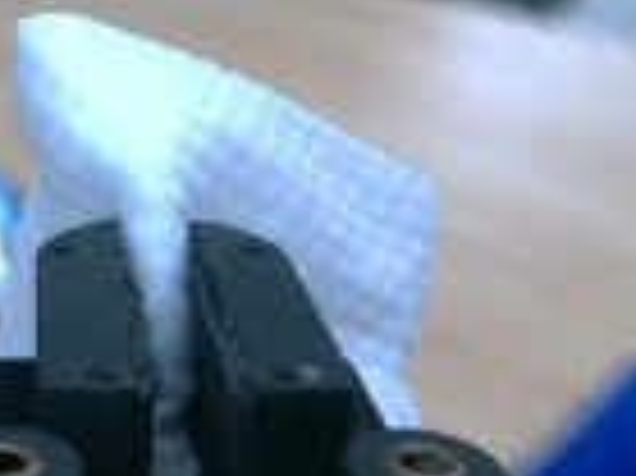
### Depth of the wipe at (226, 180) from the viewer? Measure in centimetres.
Close to 11.9 centimetres.

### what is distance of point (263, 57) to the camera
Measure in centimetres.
Estimated at 49.8 centimetres.

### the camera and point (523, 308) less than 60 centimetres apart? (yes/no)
yes

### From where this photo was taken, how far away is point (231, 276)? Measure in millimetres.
93 millimetres from the camera.

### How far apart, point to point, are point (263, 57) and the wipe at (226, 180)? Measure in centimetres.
Looks like 38.9 centimetres.

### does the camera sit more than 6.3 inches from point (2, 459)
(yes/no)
no

